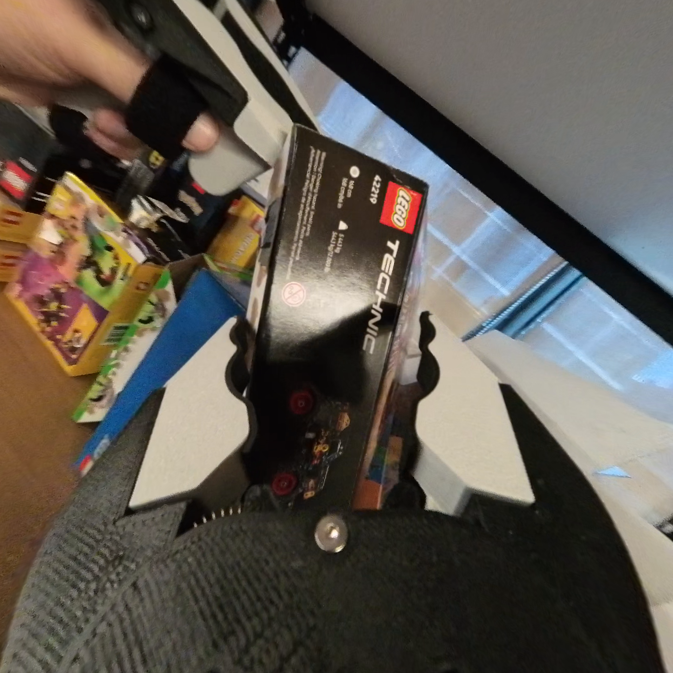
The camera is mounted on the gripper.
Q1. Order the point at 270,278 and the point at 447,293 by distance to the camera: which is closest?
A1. The point at 270,278, I think.

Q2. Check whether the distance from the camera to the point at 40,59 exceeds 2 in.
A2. Yep.

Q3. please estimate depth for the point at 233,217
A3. 14.9 in.

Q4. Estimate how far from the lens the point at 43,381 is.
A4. It's 11.3 in away.

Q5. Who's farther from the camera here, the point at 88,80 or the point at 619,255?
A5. The point at 619,255 is further.

